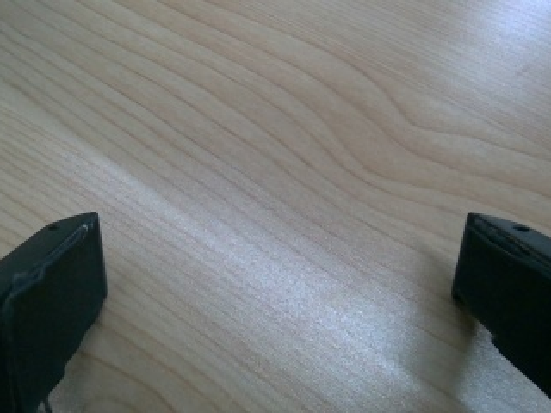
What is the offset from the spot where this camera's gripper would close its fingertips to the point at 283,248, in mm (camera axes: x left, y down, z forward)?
(-2, 5, -8)

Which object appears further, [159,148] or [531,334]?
[159,148]

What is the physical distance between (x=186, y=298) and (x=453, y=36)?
138 mm

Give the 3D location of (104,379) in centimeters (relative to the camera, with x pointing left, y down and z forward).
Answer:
(4.1, 4.2, 8.6)

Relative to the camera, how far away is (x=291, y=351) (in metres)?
0.09

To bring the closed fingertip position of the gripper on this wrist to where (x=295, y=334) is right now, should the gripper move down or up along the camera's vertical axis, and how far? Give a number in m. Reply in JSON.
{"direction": "down", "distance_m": 0.026}

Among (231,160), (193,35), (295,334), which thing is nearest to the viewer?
(295,334)

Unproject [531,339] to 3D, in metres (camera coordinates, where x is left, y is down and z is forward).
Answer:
(-0.045, 0.023, 0.069)

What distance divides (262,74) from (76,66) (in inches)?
2.69

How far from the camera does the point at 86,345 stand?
8.9 centimetres

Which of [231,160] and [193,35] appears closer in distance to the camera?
[231,160]

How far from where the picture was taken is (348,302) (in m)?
0.10

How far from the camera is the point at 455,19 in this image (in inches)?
6.03

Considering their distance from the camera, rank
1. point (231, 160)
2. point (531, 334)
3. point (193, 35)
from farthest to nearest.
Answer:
point (193, 35) → point (231, 160) → point (531, 334)

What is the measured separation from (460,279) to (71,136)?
0.12 metres

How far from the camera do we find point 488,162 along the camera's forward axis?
12.2 centimetres

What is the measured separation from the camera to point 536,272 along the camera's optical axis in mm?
66

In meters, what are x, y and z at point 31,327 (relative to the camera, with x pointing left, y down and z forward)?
(0.039, 0.019, 0.056)

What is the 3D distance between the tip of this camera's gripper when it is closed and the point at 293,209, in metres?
0.008

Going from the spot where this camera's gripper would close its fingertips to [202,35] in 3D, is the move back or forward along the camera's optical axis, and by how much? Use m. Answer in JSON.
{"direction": "forward", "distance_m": 0.029}

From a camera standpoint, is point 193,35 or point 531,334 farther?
point 193,35

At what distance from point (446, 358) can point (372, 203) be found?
1.74 inches

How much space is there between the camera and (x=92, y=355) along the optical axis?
0.09m

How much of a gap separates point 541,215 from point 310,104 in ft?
0.25

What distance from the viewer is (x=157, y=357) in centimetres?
9.0

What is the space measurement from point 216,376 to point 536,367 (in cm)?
6.4

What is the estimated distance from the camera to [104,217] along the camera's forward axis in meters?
0.10
